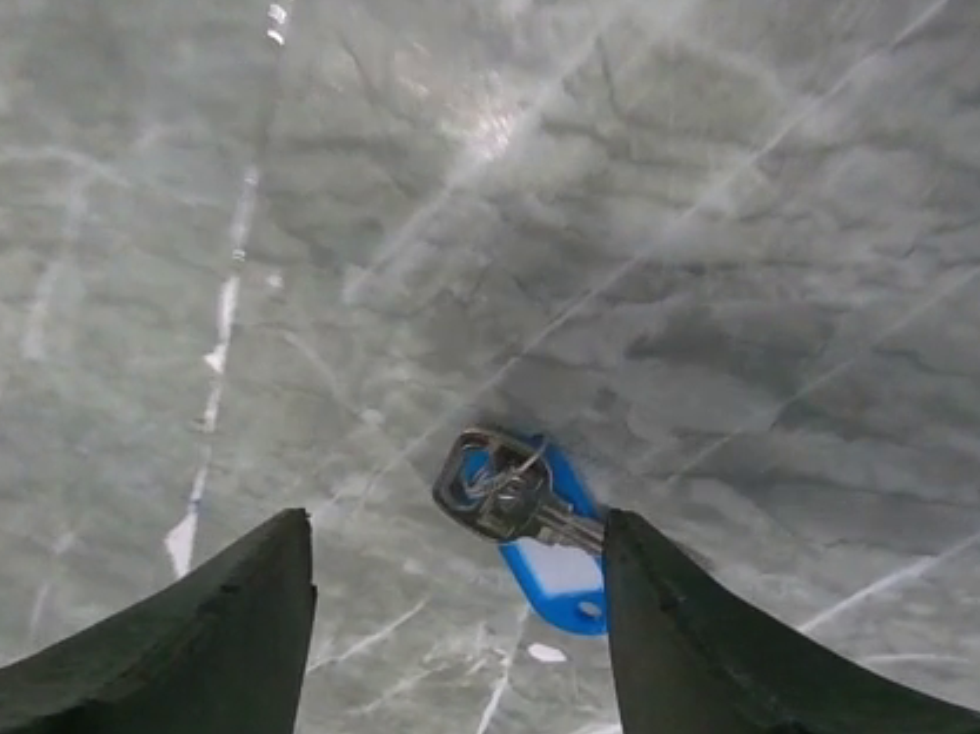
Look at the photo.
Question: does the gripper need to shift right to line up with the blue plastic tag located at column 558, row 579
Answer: Yes

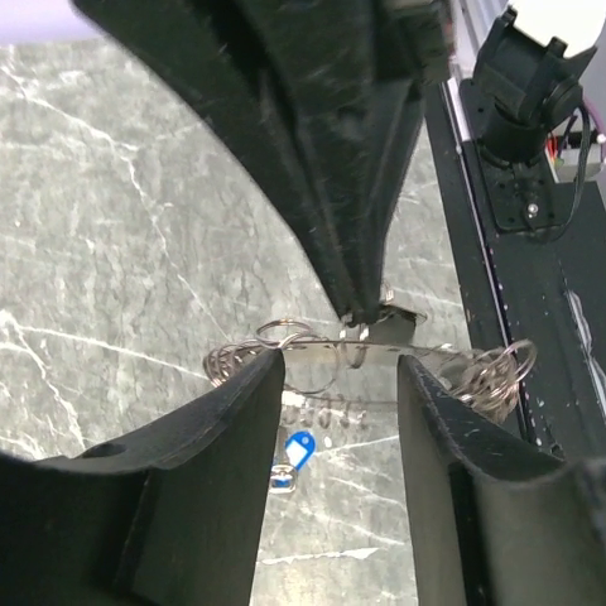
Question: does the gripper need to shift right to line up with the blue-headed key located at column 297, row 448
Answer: No

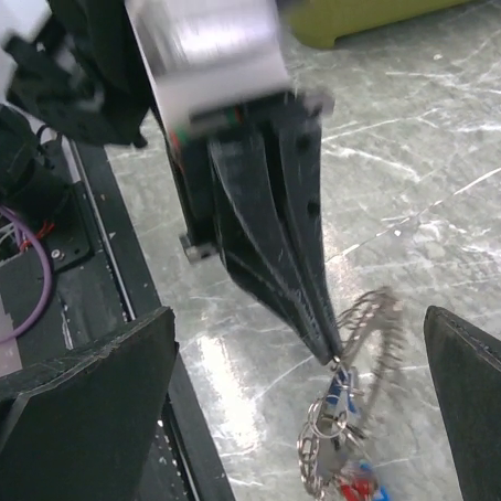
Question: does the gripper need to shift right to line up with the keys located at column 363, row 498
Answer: Yes

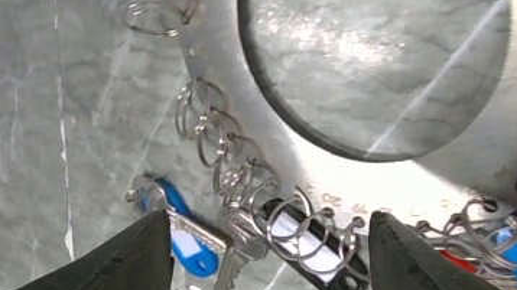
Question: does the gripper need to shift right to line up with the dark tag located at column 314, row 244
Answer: Yes

